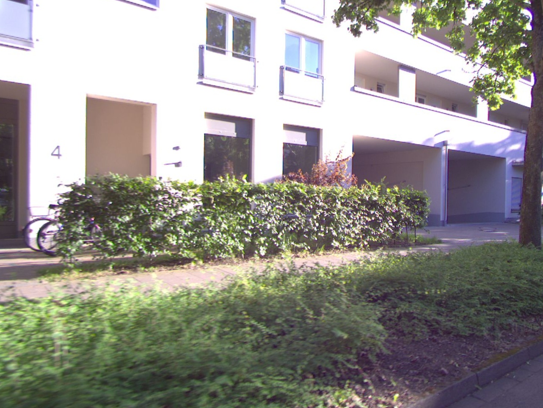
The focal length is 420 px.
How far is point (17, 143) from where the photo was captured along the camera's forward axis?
12.0 m

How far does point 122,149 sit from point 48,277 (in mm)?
7252

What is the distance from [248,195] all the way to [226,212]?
1.80 ft

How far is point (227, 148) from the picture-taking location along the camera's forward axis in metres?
16.3

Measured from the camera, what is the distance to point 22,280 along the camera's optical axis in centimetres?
651

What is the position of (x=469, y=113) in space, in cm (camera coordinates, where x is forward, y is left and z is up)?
(2438, -1202, 526)

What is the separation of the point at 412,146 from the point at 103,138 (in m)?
13.8

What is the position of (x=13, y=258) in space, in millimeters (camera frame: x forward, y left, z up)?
(8411, 4822, -983)

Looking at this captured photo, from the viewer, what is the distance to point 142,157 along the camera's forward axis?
13684mm

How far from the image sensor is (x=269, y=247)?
33.0 feet

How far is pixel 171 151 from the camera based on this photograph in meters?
11.8

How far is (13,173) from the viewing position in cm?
1197

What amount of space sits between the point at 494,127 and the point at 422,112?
6.51 m

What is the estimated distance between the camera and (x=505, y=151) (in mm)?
22494

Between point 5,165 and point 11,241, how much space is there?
79.1 inches

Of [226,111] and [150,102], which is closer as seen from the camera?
[150,102]

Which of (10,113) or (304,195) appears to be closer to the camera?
(304,195)

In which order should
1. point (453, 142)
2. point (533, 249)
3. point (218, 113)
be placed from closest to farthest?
point (533, 249) → point (218, 113) → point (453, 142)

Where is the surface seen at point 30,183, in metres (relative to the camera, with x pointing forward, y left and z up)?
(10.03, 5.39, 0.45)

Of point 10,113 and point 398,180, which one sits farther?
point 398,180

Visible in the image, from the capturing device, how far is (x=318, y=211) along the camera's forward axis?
9603 millimetres

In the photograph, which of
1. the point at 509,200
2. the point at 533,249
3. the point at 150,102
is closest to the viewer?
the point at 533,249

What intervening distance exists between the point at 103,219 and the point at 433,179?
16.3 m
